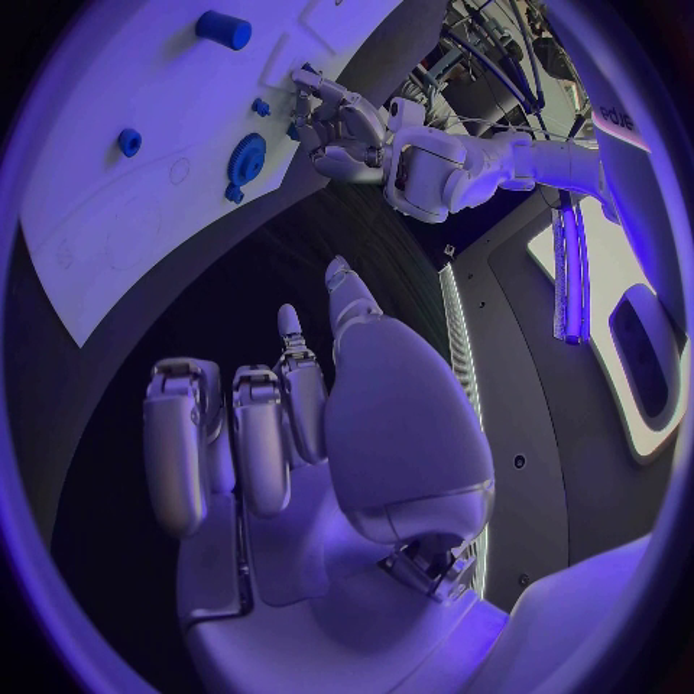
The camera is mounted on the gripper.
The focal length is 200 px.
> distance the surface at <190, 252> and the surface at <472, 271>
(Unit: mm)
around 2744 millimeters
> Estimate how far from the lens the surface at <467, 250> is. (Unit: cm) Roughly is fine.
around 230 centimeters
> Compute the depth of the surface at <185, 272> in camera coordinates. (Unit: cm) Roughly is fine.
around 25 centimeters
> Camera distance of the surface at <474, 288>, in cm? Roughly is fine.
around 195 centimeters
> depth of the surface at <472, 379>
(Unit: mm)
around 1516 millimeters
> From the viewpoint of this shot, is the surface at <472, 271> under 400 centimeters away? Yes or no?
yes
